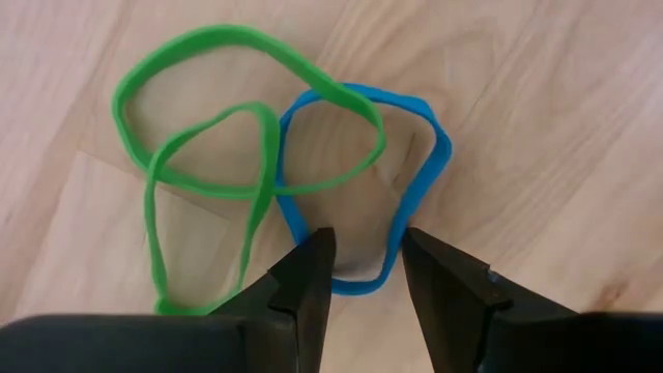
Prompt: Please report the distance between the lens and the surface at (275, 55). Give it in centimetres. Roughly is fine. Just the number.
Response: 9

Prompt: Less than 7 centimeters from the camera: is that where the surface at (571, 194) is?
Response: no

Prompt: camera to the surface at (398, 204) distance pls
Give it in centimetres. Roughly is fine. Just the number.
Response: 10

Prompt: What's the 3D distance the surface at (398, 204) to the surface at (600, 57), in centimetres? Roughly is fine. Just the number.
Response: 7

